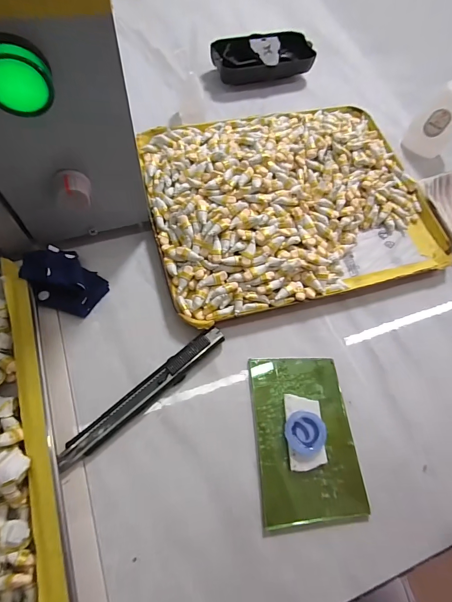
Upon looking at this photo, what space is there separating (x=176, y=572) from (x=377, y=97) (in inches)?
18.95

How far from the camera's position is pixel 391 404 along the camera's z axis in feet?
0.800

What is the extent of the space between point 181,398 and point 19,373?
0.105m

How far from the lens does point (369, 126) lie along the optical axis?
1.129ft

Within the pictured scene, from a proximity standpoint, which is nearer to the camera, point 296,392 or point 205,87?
point 296,392

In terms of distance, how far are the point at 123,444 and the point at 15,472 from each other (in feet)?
0.195

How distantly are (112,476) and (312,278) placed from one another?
0.197 meters

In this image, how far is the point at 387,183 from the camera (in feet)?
1.023

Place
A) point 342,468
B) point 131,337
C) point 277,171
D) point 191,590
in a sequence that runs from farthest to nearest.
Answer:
point 277,171 > point 131,337 > point 342,468 > point 191,590

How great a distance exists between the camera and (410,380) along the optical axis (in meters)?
0.253

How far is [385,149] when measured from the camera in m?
0.330

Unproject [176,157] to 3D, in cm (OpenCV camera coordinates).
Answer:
(-4.3, -12.6, 29.1)

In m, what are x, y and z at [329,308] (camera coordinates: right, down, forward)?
(0.084, 0.006, 0.270)

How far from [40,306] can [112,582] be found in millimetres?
180

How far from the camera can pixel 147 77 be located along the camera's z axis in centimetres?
35.5

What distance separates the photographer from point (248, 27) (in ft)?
1.347

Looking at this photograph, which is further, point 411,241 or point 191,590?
point 411,241

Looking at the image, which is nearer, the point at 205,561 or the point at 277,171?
the point at 205,561

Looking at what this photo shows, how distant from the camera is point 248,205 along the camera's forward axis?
265 millimetres

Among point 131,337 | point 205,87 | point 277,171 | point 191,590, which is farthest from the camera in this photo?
point 205,87

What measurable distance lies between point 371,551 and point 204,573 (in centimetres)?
10.3

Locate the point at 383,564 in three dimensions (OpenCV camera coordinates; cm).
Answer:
(9.6, 16.0, 20.1)

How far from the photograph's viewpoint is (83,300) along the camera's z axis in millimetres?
246
